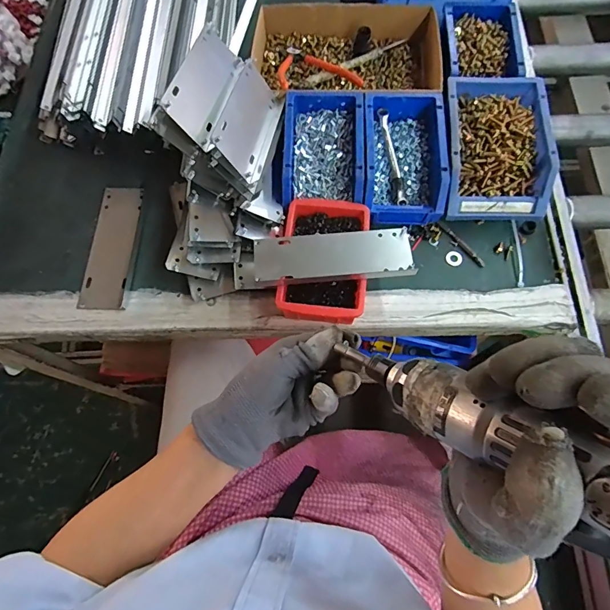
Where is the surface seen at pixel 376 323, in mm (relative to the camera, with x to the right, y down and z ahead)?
(87, 22, 490)

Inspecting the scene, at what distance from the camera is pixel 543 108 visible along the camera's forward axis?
502 millimetres

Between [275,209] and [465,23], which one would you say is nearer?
[275,209]

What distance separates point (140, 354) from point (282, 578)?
2.296ft

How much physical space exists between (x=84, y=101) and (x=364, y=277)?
1.357ft

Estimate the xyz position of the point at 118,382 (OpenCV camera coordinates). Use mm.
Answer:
(-394, 164, 858)

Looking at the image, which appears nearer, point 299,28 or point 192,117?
point 192,117

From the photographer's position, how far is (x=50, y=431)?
3.950ft

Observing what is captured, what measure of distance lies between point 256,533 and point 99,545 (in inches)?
4.95

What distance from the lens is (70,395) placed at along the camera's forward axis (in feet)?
4.050

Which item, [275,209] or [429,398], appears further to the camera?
[275,209]

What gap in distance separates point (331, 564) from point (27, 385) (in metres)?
1.244

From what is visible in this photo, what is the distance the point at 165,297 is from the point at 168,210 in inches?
4.87

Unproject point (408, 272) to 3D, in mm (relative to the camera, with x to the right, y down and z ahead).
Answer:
(117, -37, 451)

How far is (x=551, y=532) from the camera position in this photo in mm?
160

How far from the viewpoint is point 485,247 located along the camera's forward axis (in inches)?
20.74

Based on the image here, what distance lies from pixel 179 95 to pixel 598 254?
0.838m

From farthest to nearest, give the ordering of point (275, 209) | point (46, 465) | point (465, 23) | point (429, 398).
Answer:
1. point (46, 465)
2. point (465, 23)
3. point (275, 209)
4. point (429, 398)

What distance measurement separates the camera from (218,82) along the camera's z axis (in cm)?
47.7

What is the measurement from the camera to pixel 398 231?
47.9 centimetres

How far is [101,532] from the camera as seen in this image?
330 millimetres

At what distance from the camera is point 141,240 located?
1.759 ft

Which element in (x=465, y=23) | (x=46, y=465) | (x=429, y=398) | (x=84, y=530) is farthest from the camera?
(x=46, y=465)
